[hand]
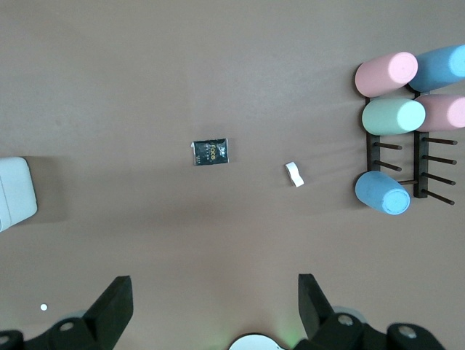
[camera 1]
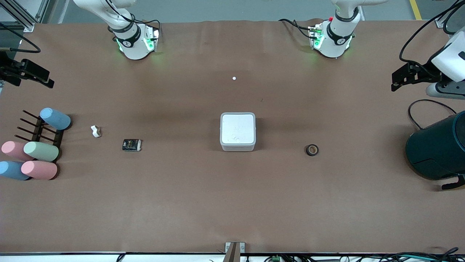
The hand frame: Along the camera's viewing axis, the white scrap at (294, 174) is 61.7 cm out.
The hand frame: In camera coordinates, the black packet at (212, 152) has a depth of 62.7 cm.
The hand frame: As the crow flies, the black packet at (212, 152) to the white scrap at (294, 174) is 18.9 cm.
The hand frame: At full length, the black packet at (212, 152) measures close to 7.5 cm.
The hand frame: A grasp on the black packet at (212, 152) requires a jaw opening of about 5.3 cm.
